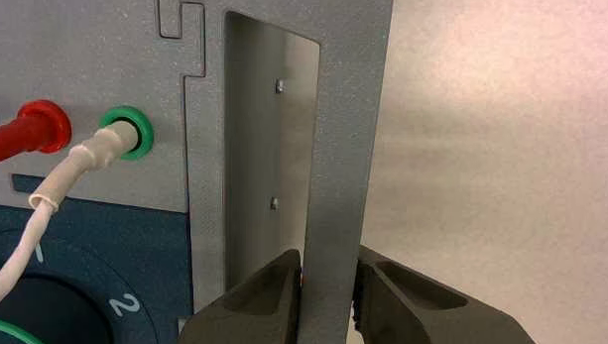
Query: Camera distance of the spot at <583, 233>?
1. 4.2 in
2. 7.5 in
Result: 2
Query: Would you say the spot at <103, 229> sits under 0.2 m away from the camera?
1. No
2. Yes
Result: 2
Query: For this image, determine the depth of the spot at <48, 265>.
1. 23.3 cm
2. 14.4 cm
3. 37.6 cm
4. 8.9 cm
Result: 2
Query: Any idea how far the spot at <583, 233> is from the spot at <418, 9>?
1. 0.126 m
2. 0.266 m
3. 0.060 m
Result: 1
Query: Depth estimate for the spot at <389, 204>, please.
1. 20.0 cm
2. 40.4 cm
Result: 1
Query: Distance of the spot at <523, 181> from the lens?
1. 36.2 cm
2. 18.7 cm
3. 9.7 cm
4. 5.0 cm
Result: 2
